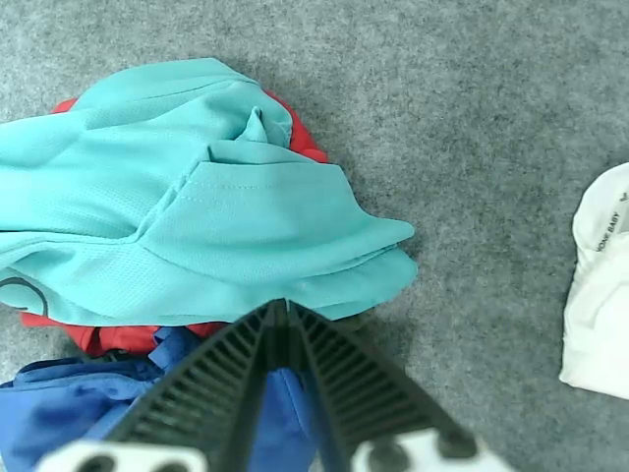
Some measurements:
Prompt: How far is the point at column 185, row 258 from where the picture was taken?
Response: 18.0 centimetres

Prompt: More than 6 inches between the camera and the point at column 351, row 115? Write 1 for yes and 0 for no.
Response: 1

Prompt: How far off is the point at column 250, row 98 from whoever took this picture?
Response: 22.3 centimetres

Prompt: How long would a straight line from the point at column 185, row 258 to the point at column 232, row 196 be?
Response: 3.2 centimetres

